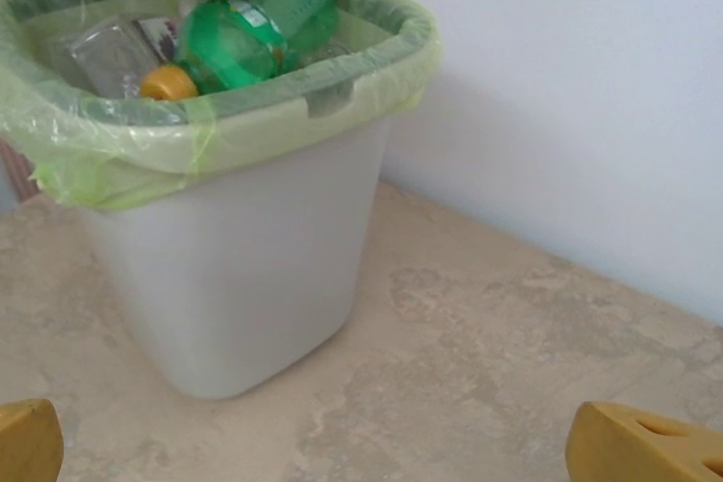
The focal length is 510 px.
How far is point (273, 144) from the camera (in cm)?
25.4
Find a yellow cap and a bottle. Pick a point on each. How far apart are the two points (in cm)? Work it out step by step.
Yellow cap: pixel (167, 82), depth ≈ 28.2 cm
Bottle: pixel (242, 42), depth ≈ 29.6 cm
Offset in the image plane ≈ 4.8 cm
Depth offset = 29.6 - 28.2 = 1.4 cm
Straight-line distance = sqrt(offset in the image plane^2 + depth offset^2) = sqrt(4.8^2 + 1.4^2) = 5.0 cm
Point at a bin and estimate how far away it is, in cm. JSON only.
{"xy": [225, 204], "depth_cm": 28.4}
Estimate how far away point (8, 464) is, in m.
0.080
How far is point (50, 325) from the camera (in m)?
0.518
